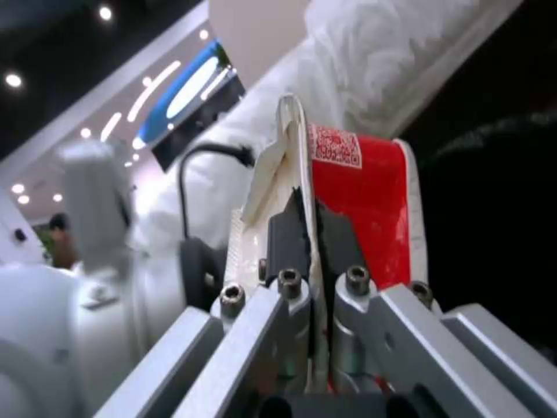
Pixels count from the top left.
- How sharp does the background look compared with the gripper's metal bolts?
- The background looks blurrier than the bolts.
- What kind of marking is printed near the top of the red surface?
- A white patterned block resembling a QR code
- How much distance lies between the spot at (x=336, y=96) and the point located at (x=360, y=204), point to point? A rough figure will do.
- That's roughly 39 cm.
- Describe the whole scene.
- A metal gripper with dark fingertips is holding the edge of a thin item with red and whitish sides. Behind it are a puffy white plastic-like material and a very dark area on the right. Pale machine-like parts are on the left, with an indoor space and bright ceiling lights beyond.
